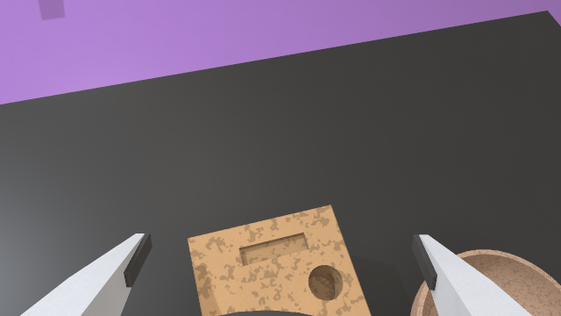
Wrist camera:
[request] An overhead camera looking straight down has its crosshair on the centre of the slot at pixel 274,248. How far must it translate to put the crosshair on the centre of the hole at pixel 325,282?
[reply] 2.7 centimeters.
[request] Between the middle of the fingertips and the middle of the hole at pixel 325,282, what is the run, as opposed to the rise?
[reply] 2.4 centimeters.
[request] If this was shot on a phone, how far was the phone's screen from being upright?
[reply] 60°.
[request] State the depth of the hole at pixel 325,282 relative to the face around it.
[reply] 1.9 centimeters.
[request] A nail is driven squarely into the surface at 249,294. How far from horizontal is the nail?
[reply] 90°.
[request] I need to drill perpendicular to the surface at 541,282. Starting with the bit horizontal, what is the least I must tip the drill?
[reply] 4°.
